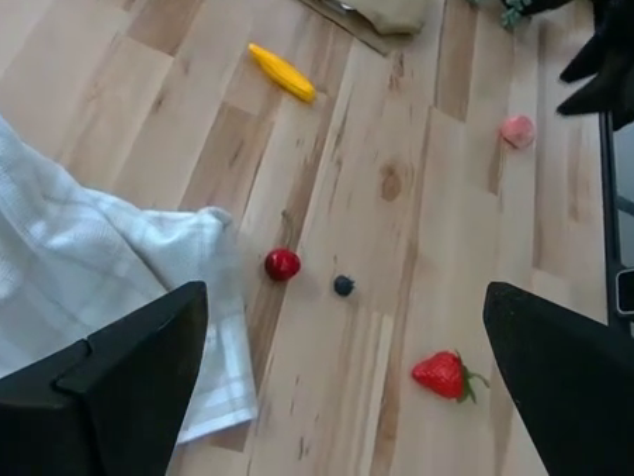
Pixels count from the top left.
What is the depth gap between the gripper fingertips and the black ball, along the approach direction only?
199mm
